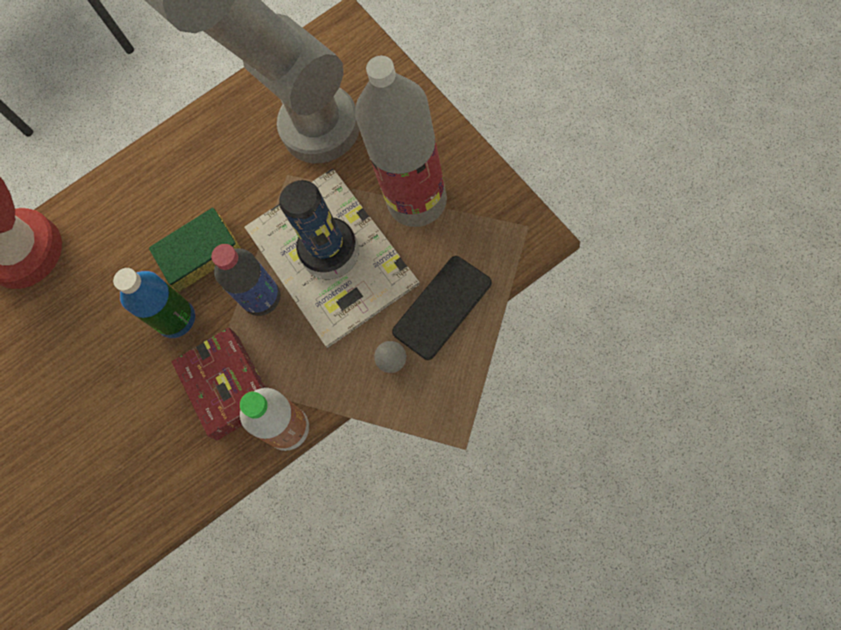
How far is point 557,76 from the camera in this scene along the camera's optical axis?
213.5 cm

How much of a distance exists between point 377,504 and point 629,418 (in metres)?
0.61

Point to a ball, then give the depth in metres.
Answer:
(390,357), 1.037 metres

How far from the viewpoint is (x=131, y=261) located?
1184 mm

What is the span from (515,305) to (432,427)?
3.067 ft

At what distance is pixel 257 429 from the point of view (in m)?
0.95

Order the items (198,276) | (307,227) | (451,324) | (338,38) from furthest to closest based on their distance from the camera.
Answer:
1. (338,38)
2. (198,276)
3. (451,324)
4. (307,227)

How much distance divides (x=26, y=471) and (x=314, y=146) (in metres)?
0.61

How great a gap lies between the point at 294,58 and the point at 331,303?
32.9cm

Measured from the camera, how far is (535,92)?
2127 millimetres

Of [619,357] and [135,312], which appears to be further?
[619,357]

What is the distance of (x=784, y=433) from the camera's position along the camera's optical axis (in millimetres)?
1756

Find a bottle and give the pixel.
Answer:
[273,419]

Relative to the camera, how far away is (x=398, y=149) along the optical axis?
94.2 cm

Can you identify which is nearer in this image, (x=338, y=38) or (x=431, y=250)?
(x=431, y=250)

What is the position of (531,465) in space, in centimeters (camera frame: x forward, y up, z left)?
(180.2, -34.5, -25.3)

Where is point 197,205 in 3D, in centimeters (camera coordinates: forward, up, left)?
(120.2, 16.7, 33.9)

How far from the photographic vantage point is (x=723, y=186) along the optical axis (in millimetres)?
1969

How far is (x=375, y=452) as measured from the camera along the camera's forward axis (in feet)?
6.09
